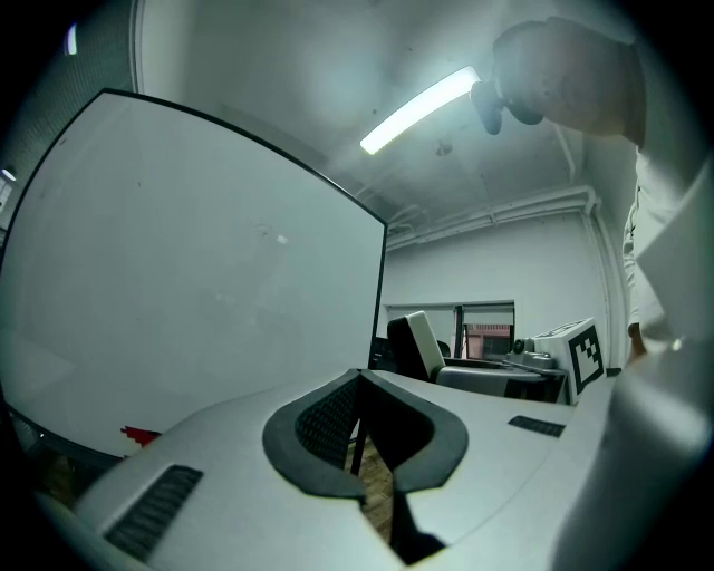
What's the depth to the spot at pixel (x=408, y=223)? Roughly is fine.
267 centimeters
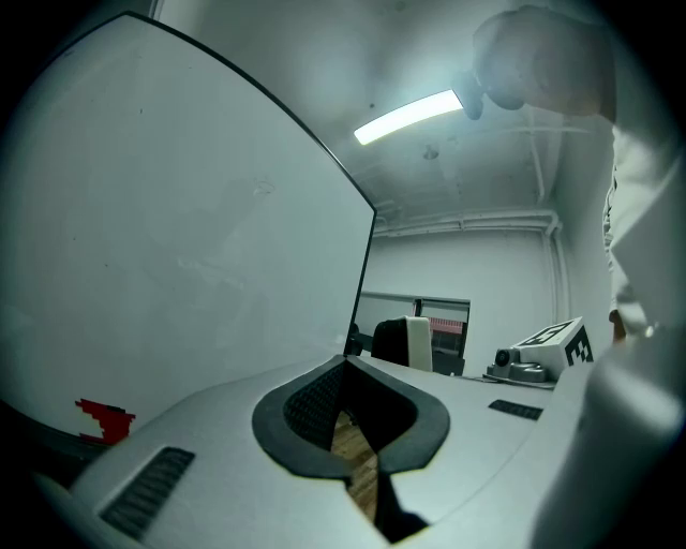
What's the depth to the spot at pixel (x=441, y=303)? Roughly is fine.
221 centimeters
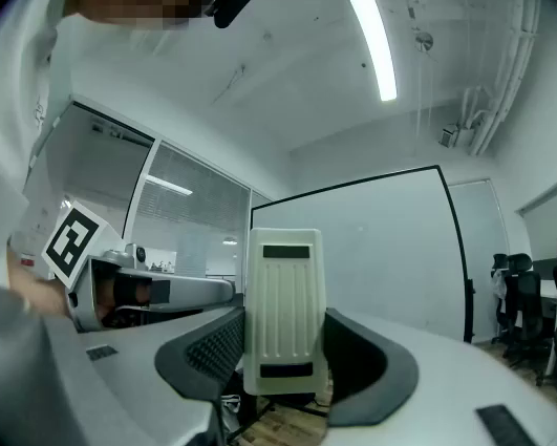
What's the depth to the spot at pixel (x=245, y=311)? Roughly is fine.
9 centimeters
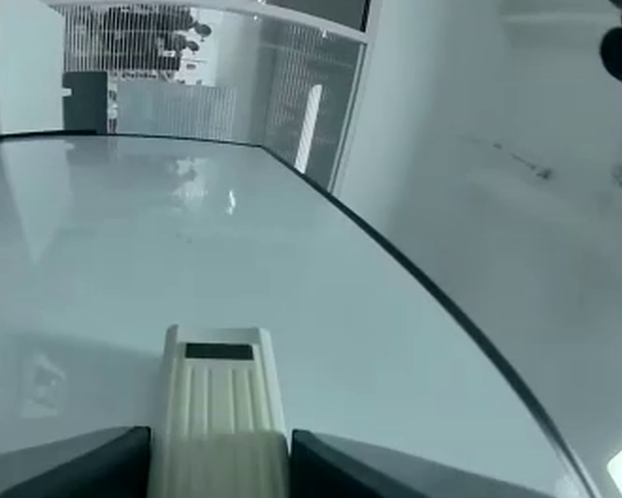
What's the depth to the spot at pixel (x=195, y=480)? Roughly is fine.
7 centimeters
